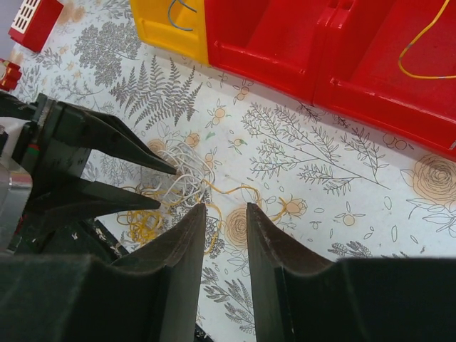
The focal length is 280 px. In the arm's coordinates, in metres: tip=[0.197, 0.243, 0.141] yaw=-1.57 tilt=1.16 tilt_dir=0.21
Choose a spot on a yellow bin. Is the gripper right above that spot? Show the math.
Yellow bin: at (155, 28)
Where the gripper would land: (286, 223)
Gap right in the image ≈ -0.129 m
Gap up in the image ≈ 0.222 m
Image right, in the arm's axes = (cos(yaw), sin(yaw)) = (cos(-1.57), sin(-1.57)) = (0.001, -1.000)
Image up, in the arm's axes = (-sin(yaw), cos(yaw)) = (1.000, 0.001)
Move = gap right × image right + gap up × image up = -0.129 × (0.001, -1.000) + 0.222 × (1.000, 0.001) = (0.222, 0.129) m
Goal = tip + move = (0.197, 0.243) + (0.222, 0.129) = (0.419, 0.372) m
Distance to move = √(0.222² + 0.129²) = 0.257 m
Lined up (within 0.02 m)? 0.257 ≥ 0.02, so no
